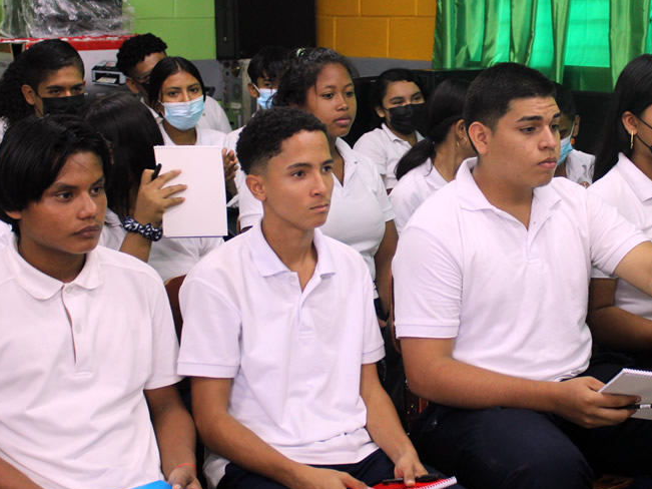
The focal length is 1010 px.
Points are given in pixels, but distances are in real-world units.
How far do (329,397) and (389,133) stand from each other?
2.27m

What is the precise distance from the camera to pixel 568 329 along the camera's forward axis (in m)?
2.21

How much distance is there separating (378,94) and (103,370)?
264 centimetres

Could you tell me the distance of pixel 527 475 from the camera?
6.48ft

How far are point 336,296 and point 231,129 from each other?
358cm

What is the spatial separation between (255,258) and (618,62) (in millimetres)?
2643

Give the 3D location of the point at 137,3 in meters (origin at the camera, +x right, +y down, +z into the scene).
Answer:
(-1.03, -1.32, 5.57)

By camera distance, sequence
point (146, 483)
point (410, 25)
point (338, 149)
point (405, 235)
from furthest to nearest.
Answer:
point (410, 25), point (338, 149), point (405, 235), point (146, 483)

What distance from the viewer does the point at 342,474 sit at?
189 centimetres

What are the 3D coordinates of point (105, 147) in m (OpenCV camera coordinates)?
(-0.43, -0.19, 1.98)

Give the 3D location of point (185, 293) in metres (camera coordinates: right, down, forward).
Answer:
(-0.28, 0.10, 2.06)

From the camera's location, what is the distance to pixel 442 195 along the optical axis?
7.51 feet

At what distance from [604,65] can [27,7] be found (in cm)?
279

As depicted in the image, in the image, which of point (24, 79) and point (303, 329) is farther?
point (24, 79)

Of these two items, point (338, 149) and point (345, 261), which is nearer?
point (345, 261)

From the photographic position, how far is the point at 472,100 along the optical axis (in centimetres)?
238

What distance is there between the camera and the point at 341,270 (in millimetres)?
2113

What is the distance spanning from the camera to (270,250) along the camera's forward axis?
6.81 feet

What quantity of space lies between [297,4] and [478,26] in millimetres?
1299

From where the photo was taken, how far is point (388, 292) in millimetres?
3042

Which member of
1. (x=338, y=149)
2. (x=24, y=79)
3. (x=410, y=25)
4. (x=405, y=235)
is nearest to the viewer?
(x=405, y=235)

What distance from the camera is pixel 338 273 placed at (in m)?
2.11

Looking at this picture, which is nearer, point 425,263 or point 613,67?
point 425,263
